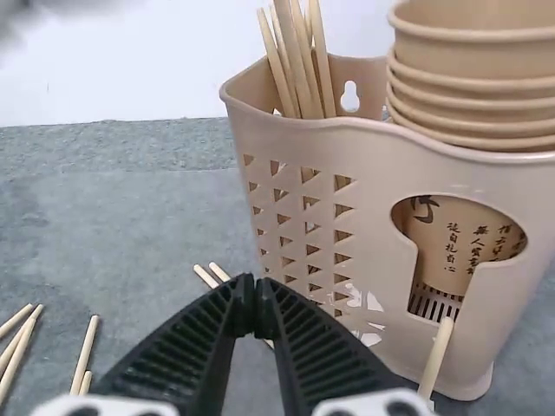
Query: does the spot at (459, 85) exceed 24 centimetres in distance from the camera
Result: No.
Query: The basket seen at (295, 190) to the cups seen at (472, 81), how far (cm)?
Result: ~8.2 centimetres.
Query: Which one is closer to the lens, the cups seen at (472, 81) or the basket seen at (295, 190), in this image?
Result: The cups.
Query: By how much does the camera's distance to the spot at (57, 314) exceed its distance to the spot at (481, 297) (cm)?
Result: ~13.0 centimetres.
